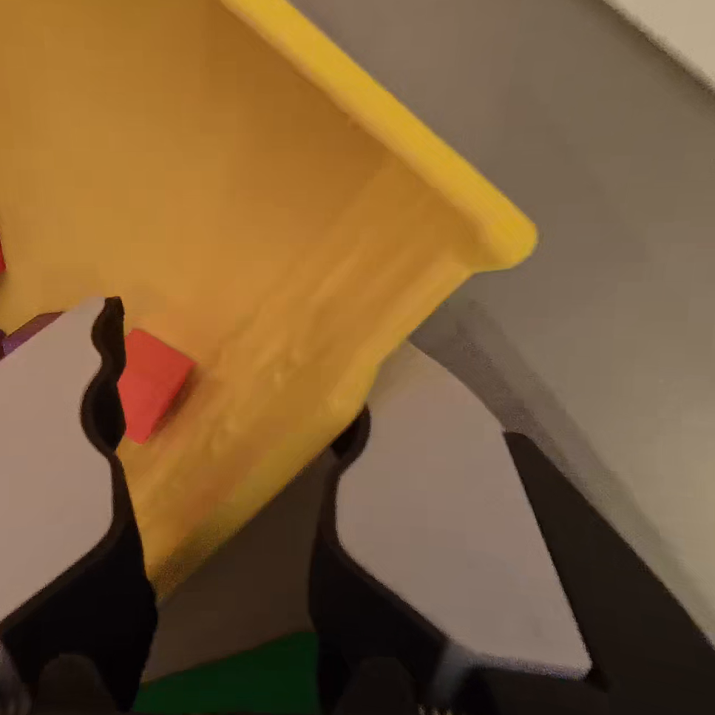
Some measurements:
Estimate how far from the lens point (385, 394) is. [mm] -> 102 millimeters
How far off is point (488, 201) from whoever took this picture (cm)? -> 8.4 centimeters
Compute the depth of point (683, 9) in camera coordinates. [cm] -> 15.3 centimeters
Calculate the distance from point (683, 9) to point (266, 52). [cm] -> 9.6 centimeters
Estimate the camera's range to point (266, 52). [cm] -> 16.0 centimeters
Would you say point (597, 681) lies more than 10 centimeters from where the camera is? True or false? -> false
